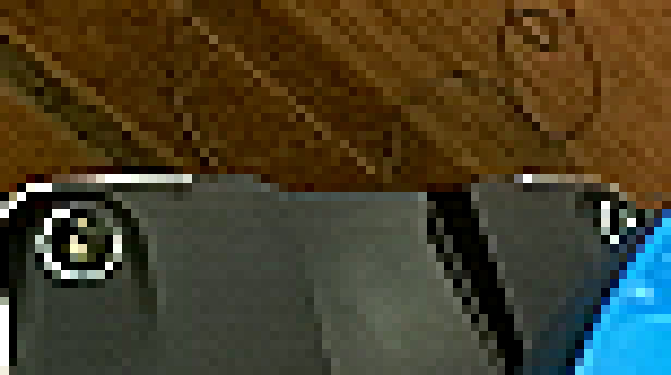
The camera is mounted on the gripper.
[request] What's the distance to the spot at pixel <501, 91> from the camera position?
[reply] 123.3 cm
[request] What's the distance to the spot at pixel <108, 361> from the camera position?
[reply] 51.1 cm
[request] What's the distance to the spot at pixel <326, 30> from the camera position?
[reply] 111.1 cm
